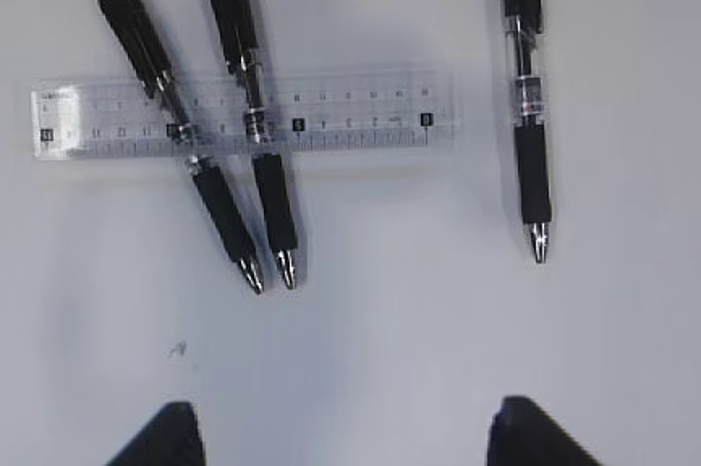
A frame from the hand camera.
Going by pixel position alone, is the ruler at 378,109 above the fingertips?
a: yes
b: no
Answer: a
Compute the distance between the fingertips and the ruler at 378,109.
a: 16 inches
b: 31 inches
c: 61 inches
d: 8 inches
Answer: d
